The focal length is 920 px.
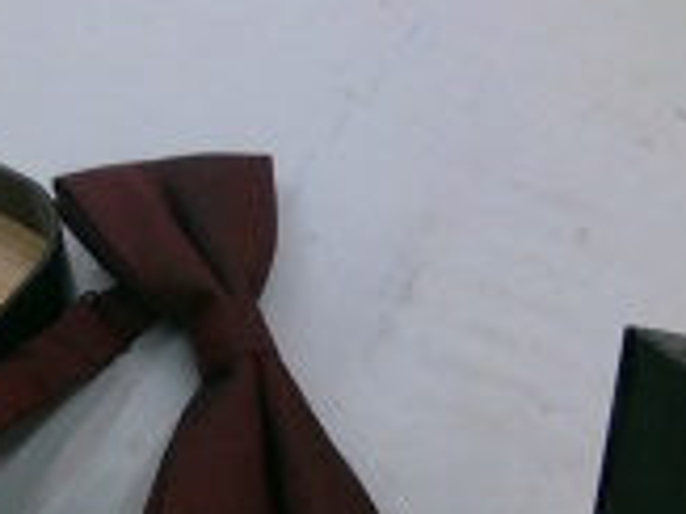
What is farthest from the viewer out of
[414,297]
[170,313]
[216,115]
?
[216,115]

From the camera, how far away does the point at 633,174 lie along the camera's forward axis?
256mm

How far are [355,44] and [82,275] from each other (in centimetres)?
10.7

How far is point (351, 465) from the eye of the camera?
20.6 cm

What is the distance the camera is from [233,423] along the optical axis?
0.598ft

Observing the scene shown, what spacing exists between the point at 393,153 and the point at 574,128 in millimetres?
49

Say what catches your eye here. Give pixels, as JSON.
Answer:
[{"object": "dark red bow tie", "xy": [225, 393]}]

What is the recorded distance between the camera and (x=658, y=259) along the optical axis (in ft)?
0.794

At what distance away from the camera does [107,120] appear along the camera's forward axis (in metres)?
0.258

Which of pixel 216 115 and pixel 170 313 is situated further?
pixel 216 115

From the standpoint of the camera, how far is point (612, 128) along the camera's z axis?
26.4 centimetres

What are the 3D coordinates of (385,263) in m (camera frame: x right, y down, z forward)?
(0.009, 0.002, 0.237)

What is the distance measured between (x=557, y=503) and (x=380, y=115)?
0.375 feet

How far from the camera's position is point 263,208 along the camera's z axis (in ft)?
0.756

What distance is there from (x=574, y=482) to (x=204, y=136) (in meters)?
0.130

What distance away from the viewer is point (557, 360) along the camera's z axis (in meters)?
0.225

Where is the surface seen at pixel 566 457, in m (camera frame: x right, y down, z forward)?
(0.048, 0.044, 0.211)

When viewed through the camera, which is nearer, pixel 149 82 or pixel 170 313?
pixel 170 313
